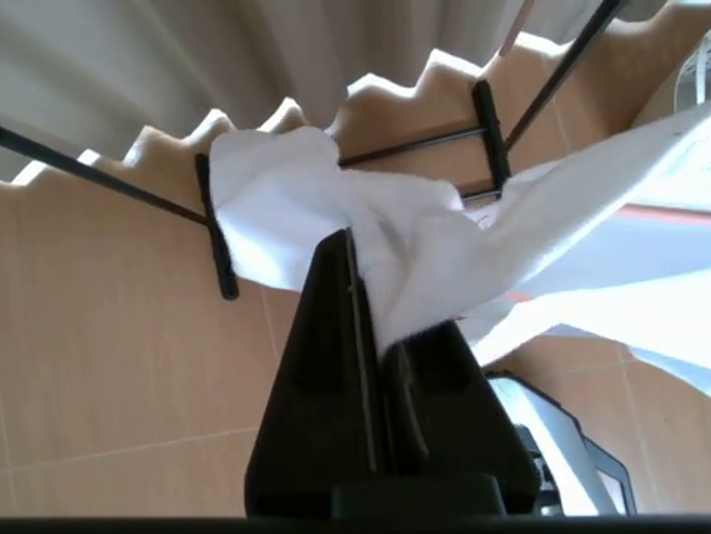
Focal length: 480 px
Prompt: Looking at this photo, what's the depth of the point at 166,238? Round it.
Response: 132 cm.

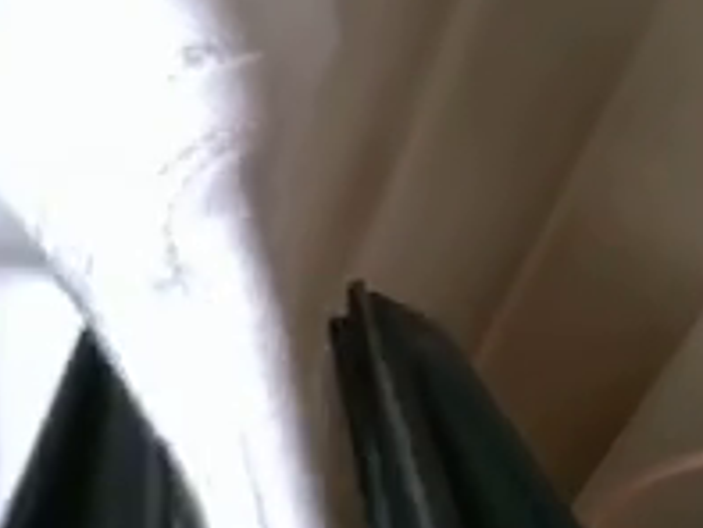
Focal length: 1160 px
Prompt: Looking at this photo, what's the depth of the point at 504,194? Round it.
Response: 93 cm.

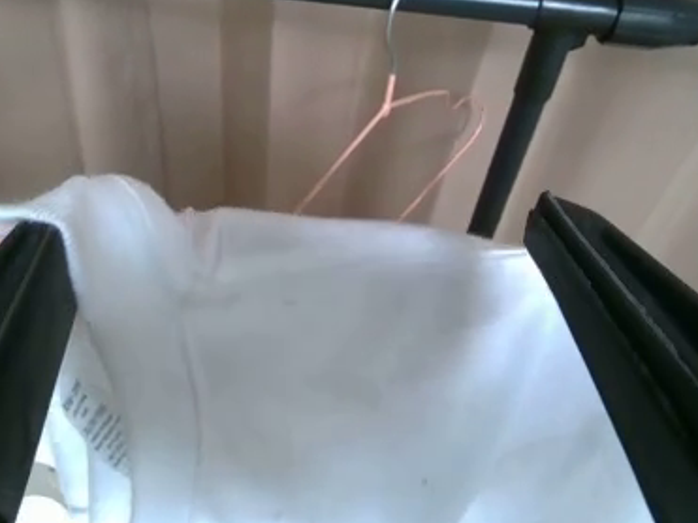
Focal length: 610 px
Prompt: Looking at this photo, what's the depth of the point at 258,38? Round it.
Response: 58 cm.

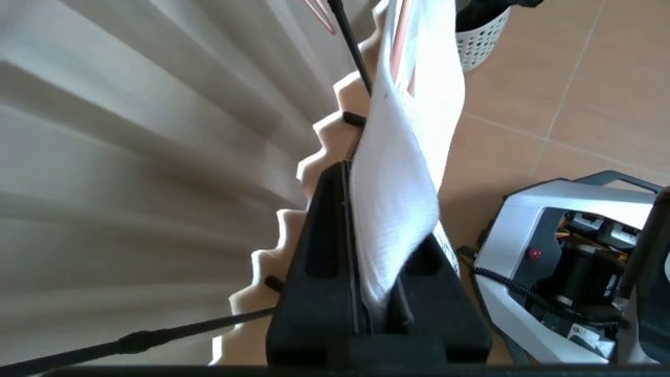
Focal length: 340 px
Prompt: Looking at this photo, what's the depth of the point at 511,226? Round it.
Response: 97 cm.

